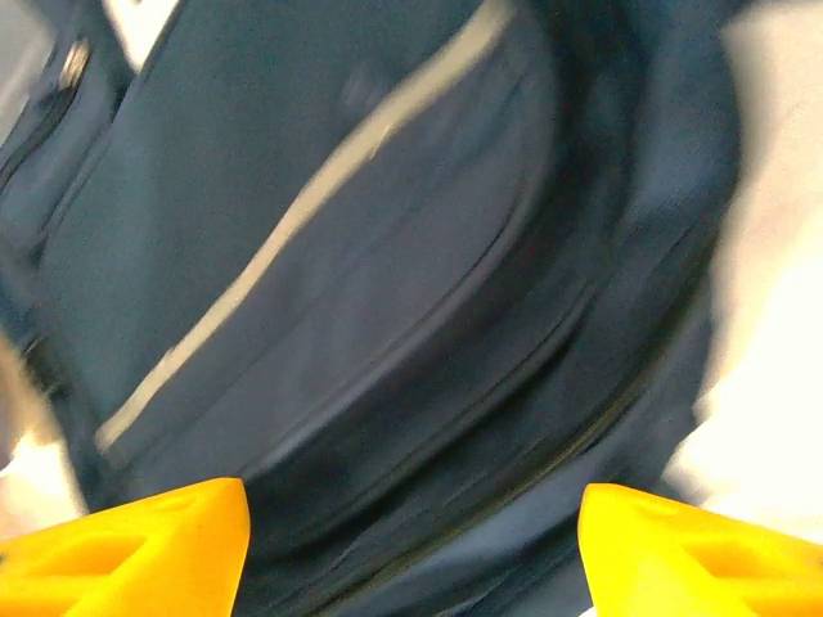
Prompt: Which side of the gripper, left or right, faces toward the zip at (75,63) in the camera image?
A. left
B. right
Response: A

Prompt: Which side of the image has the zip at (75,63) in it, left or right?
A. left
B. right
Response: A

